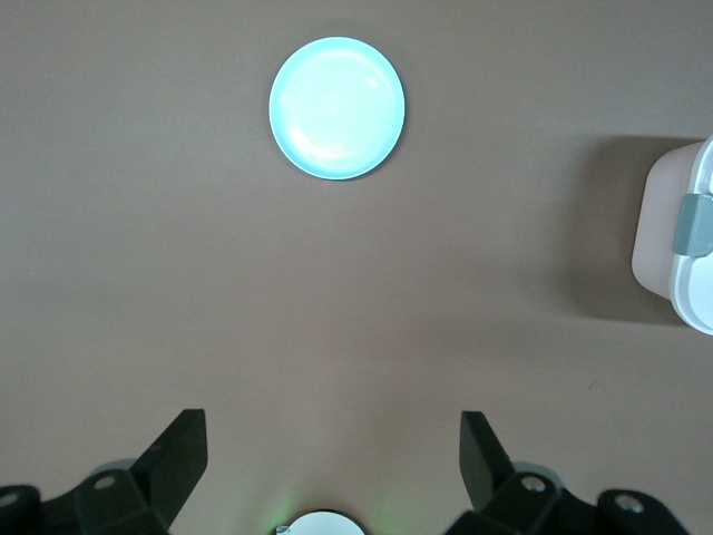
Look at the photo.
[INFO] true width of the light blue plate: 18.5 cm.
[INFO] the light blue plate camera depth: 59.2 cm.
